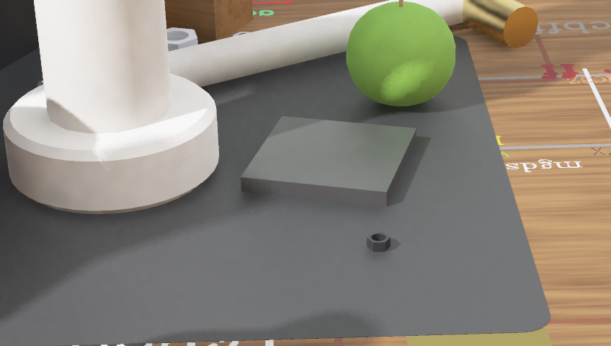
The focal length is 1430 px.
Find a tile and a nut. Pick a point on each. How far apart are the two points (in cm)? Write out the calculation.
Tile: at (331, 161), depth ≈ 73.2 cm
Nut: at (378, 241), depth ≈ 66.3 cm
Difference in the image plane ≈ 4.3 cm
Depth difference = 73.2 - 66.3 = 6.9 cm
Distance = √(difference in the image plane² + depth difference²) = √(4.3² + 6.9²) = 8.1 cm
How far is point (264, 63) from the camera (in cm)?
84.5
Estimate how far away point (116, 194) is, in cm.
69.6
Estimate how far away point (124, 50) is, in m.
0.69
